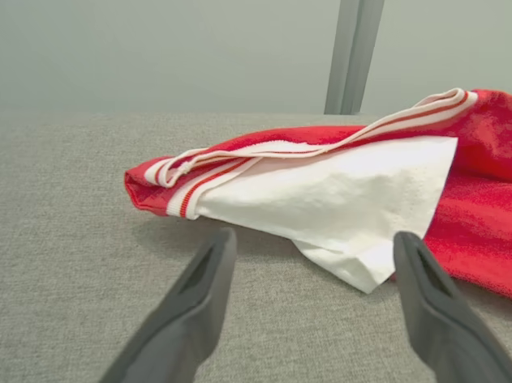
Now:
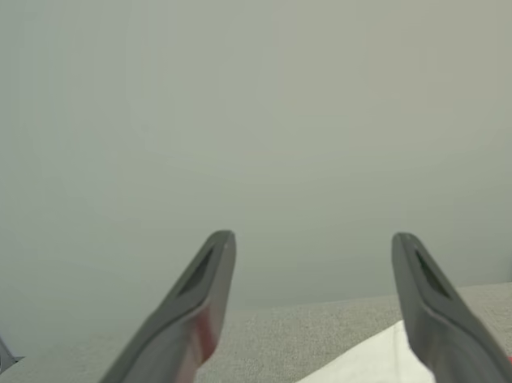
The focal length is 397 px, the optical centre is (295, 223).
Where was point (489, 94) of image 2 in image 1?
out of view
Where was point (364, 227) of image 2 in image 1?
[178, 84]
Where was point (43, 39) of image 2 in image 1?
out of view
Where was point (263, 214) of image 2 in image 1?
[71, 54]
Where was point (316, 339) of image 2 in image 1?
[74, 118]
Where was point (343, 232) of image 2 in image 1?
[157, 86]
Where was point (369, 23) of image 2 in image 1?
out of view
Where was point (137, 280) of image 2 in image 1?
out of view
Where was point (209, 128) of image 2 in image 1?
out of view
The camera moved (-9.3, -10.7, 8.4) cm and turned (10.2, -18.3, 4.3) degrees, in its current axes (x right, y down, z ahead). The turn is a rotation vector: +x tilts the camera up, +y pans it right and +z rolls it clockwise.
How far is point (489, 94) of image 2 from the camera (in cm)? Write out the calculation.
Match in image 1: out of view, so can't triangulate
Depth ≈ 52.1 cm
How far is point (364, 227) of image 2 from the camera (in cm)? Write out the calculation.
Match in image 1: (178, 84)
Lens distortion: small
Corrected for the turn = (178, 84) rotated by (-10.2, 18.3, -4.3) degrees = (304, 168)
Parallax in x = 304 - 364 = -60 px
Pixels from centre = 304 - 295 = 9 px
Depth = (focal length × move right - pixels from centre × move ahead) / parallax = (397 × (-9.3) - 9 × 8.4) / (-60) = (-3692.1 - 75.6) / (-60) = -3767.7 / (-60) = 62.8 cm
